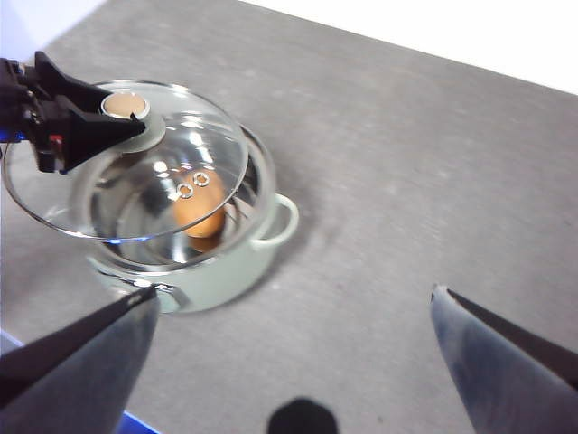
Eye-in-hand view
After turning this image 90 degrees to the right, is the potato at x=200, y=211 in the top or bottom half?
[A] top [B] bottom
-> [A] top
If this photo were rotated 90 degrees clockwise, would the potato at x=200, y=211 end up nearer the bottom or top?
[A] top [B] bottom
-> [A] top
